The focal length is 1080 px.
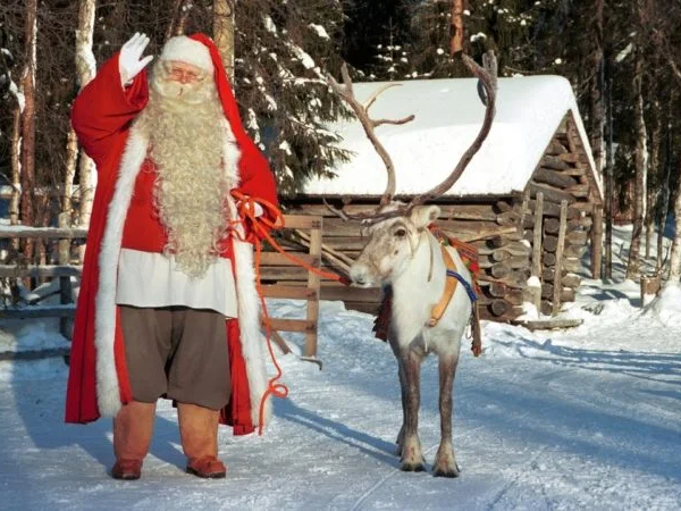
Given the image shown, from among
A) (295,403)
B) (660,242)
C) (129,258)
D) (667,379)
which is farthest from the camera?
(660,242)

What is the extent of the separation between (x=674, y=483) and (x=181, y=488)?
107 inches

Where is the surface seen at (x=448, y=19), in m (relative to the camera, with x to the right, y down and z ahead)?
(2.95, -6.42, 29.32)

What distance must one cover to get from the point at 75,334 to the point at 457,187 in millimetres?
11977

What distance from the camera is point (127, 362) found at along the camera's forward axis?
601 cm

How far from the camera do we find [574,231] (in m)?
23.3

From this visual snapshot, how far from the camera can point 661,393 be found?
1037cm

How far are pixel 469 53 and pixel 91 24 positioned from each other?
16.3m

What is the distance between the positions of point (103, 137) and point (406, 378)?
91.7 inches

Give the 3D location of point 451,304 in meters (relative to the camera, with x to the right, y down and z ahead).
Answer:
(0.68, 0.30, 6.59)

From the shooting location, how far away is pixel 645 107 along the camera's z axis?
33833 millimetres

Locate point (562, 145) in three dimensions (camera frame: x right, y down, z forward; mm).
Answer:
(4521, -2231, 21931)

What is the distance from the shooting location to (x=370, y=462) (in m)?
6.62

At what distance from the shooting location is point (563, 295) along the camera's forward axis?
22.9 meters

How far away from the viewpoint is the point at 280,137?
16451 millimetres

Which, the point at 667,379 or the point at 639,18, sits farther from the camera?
the point at 639,18

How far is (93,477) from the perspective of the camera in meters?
6.00

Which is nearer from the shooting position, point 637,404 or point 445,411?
point 445,411

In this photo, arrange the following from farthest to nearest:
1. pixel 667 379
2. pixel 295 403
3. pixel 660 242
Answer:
pixel 660 242, pixel 667 379, pixel 295 403

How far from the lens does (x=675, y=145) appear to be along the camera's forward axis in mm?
35086

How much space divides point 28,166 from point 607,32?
63.0ft

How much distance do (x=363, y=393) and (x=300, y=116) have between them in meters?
7.63
